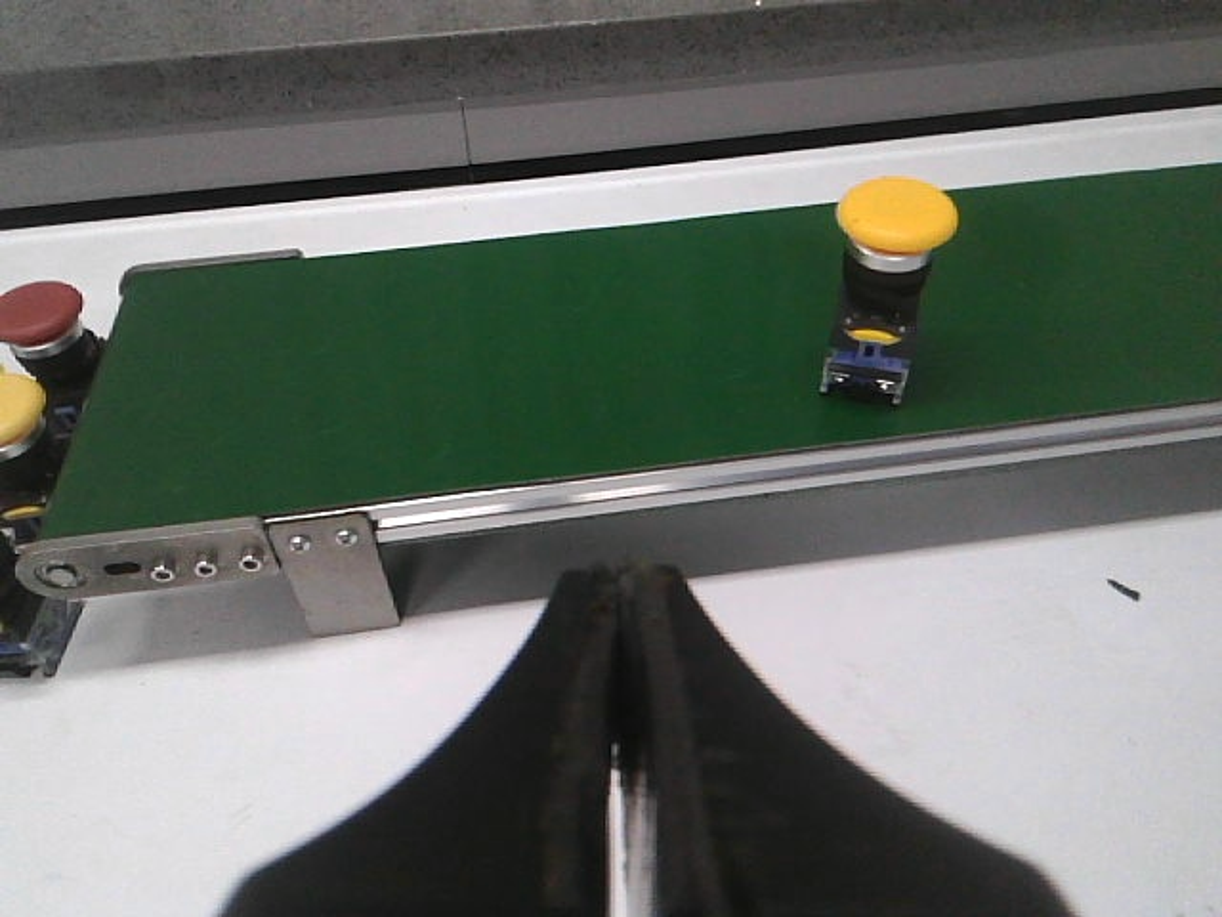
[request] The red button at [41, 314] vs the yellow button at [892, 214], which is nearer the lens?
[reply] the yellow button
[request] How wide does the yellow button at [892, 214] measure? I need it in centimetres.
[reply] about 4 centimetres
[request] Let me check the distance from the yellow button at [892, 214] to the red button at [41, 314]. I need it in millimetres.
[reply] about 338 millimetres
